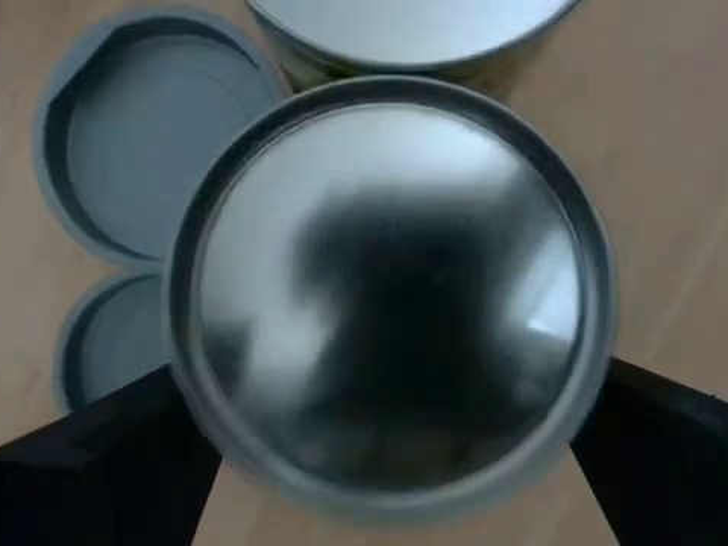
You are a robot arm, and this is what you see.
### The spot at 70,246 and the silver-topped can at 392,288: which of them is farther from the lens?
The spot at 70,246.

